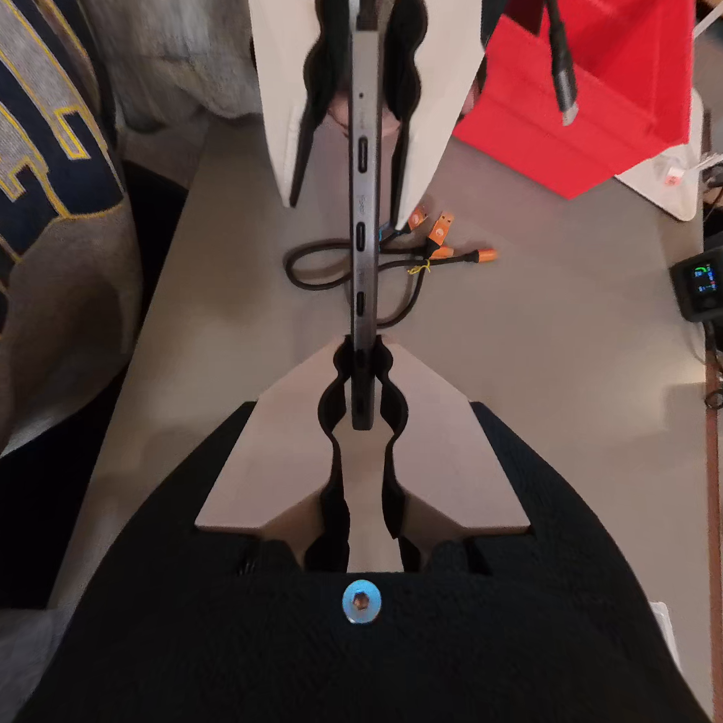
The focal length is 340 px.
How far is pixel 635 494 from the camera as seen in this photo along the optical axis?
0.338 metres

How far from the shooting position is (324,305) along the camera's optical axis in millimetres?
268

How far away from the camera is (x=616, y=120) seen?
274 mm

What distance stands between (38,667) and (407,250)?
1.008 feet

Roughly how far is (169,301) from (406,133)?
0.198m

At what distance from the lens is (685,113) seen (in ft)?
0.934

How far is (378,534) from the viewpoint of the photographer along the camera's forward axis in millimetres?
253

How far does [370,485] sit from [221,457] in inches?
7.74

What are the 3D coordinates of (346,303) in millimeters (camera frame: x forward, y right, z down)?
(274, -12, -47)

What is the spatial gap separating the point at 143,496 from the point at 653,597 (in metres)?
0.464

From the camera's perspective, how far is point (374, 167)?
0.318 ft

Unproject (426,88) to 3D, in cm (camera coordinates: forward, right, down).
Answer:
(10.6, 2.0, -8.4)

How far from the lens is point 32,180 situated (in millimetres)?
180

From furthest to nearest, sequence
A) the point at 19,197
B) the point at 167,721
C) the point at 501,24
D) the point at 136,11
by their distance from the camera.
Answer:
the point at 501,24
the point at 136,11
the point at 19,197
the point at 167,721

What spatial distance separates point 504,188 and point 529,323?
0.463 feet

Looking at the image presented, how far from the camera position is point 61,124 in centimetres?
18.3

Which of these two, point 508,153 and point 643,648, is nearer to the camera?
point 643,648

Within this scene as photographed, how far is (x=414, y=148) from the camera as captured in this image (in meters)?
0.104

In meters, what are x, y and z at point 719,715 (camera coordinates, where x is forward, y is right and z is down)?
(0.328, 0.360, 0.356)

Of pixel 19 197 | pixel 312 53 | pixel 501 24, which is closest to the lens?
pixel 312 53

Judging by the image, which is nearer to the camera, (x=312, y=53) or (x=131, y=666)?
(x=131, y=666)

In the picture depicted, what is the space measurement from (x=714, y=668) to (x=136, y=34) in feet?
2.386

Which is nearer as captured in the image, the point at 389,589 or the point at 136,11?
the point at 389,589
